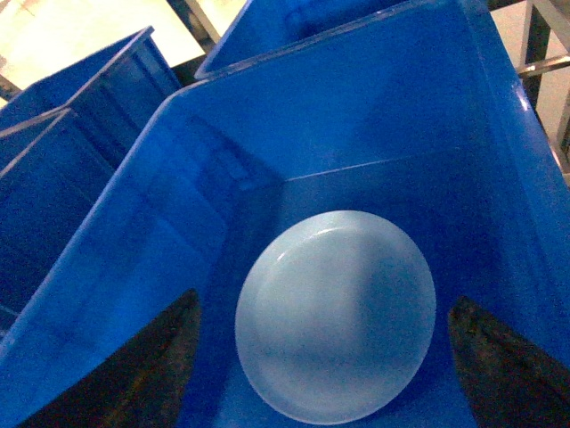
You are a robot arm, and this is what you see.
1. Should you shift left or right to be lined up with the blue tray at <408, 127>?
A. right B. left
A
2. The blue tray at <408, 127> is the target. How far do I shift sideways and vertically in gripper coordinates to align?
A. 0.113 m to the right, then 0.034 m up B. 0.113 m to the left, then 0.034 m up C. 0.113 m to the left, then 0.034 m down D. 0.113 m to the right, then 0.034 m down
D
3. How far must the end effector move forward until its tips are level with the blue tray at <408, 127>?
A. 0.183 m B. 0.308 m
B
